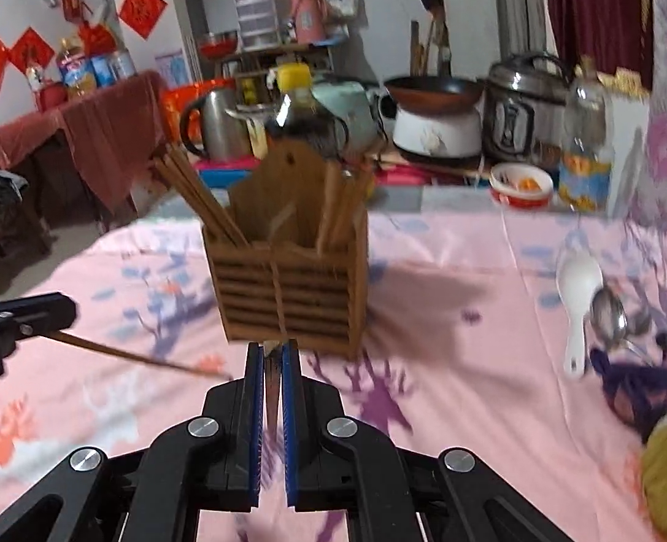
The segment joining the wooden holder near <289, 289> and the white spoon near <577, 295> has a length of fourteen inches.
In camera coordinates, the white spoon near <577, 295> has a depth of fifteen inches.
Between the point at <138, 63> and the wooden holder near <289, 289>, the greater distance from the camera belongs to the point at <138, 63>.
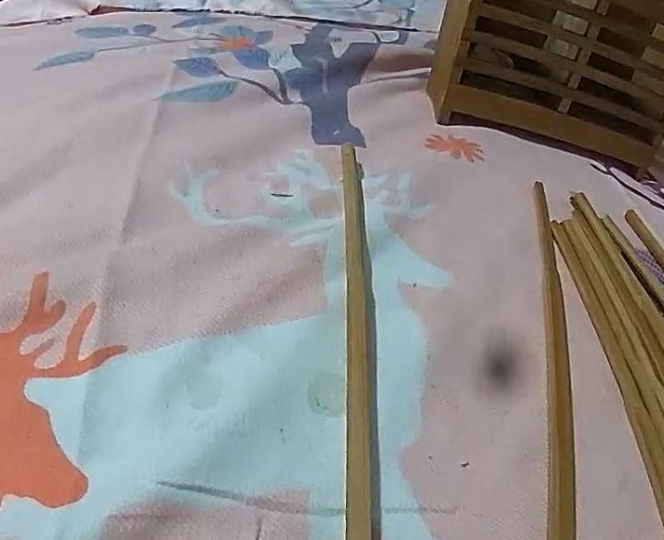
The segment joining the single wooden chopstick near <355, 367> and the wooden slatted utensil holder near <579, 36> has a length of nine inches.
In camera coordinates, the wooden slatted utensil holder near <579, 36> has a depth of eleven inches.
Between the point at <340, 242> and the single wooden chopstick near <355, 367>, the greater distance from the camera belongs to the point at <340, 242>.
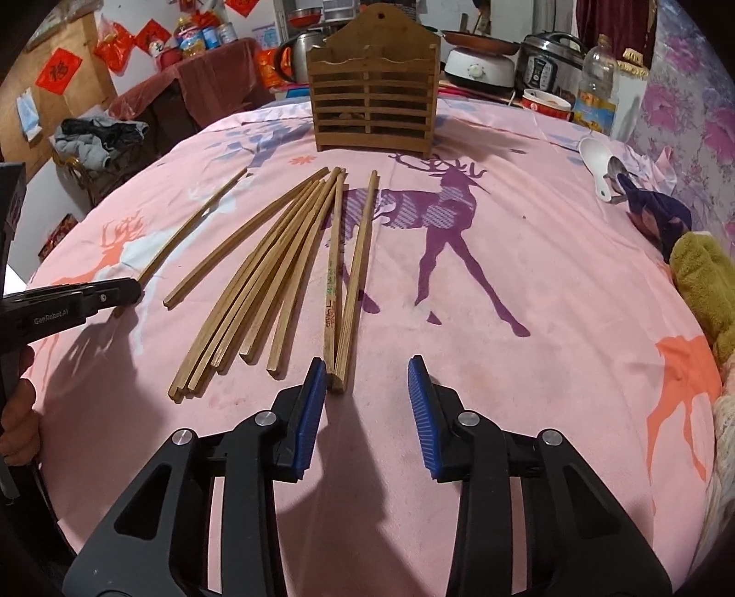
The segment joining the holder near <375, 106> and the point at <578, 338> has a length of twelve inches.
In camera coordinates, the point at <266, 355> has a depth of five inches.
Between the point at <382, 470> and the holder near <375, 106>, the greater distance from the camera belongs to the holder near <375, 106>.
